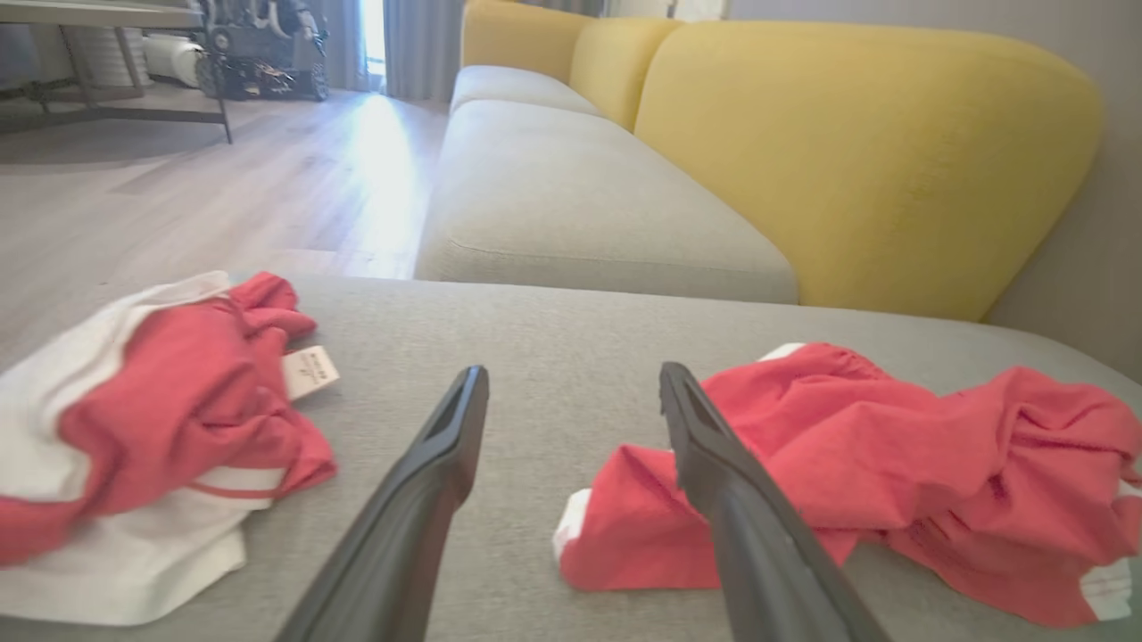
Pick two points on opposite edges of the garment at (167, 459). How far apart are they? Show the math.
Actual span ≈ 13.4 cm
Edge pixels: (167, 285), (167, 612)
Apparent span = 612 - 285 = 327 px
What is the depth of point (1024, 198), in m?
0.565
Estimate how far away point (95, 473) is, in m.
0.144
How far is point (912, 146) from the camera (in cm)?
54.9
